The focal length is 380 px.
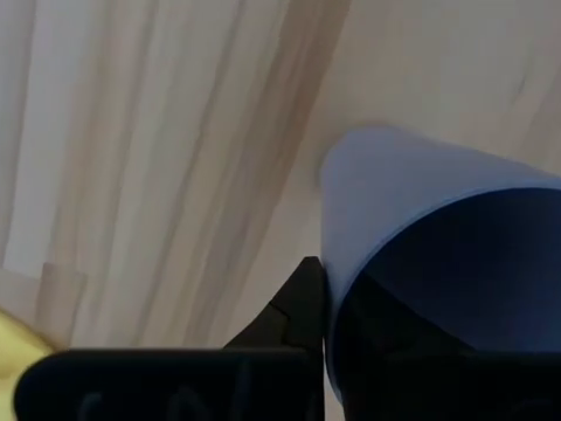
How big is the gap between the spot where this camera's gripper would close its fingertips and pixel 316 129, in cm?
11.5

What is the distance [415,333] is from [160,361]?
0.04 metres

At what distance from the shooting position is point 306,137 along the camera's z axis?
20.6 centimetres

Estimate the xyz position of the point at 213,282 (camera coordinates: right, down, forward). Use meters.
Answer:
(-0.041, 0.044, 0.231)

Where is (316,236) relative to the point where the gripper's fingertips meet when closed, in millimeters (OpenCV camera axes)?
(7, -5, 112)

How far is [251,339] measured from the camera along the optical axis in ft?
0.20

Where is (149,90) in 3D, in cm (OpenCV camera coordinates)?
(-6.9, -6.3, 20.2)

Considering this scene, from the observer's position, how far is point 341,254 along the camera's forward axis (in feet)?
0.29

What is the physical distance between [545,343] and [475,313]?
0.079 feet

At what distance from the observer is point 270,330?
0.07 meters

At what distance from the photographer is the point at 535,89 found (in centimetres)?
19.5

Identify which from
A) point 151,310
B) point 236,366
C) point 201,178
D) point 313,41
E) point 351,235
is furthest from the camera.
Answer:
point 151,310

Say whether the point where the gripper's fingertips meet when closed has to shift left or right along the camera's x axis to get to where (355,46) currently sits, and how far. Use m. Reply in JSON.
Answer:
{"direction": "right", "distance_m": 0.025}

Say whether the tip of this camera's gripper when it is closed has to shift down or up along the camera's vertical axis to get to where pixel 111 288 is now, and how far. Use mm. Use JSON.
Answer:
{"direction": "down", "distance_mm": 27}

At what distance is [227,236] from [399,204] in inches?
5.92

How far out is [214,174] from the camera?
213 millimetres

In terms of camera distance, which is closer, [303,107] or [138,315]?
[303,107]

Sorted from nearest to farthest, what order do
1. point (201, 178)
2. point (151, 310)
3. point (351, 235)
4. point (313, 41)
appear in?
point (351, 235), point (313, 41), point (201, 178), point (151, 310)

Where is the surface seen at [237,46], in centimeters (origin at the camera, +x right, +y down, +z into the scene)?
(-2.2, -8.4, 19.4)

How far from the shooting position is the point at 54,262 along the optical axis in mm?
230

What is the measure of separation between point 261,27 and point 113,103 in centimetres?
8.7

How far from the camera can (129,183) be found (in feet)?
0.71

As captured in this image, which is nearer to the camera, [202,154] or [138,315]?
[202,154]

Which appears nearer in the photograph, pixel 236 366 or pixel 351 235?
pixel 236 366

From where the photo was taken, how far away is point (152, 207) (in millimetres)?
219

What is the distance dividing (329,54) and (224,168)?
0.08 m

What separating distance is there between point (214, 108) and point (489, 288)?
0.15 metres
